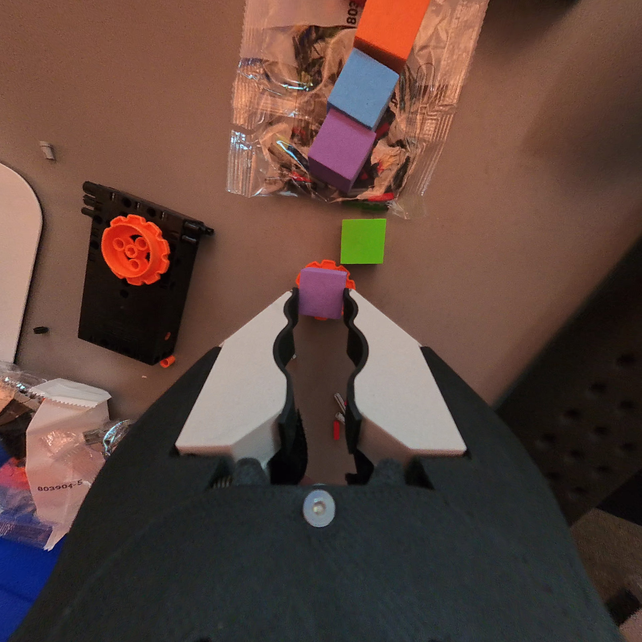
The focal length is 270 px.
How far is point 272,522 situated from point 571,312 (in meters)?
0.219

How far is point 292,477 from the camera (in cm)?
22.5

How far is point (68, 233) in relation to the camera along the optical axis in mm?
196

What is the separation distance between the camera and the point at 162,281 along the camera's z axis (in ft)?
0.567

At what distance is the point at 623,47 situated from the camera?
0.460 feet

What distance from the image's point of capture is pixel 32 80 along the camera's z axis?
0.172 metres

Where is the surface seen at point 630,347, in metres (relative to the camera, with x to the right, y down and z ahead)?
(0.180, 0.015, 0.157)

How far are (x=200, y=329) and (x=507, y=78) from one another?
0.247 m

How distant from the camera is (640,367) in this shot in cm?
15.9

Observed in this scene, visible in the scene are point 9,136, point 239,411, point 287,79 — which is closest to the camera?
point 239,411

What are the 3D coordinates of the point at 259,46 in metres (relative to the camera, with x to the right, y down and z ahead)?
(-0.035, -0.155, 0.152)

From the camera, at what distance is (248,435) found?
2.57 inches

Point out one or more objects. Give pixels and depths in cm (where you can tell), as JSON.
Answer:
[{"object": "clear plastic bag", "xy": [274, 114]}, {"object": "purple foam cube", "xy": [322, 293], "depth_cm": 14.7}]

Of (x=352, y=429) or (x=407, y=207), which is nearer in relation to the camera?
(x=352, y=429)

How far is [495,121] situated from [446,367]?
0.158 m

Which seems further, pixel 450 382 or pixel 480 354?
pixel 480 354

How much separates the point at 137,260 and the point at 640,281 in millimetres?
290

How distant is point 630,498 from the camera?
12.88 inches
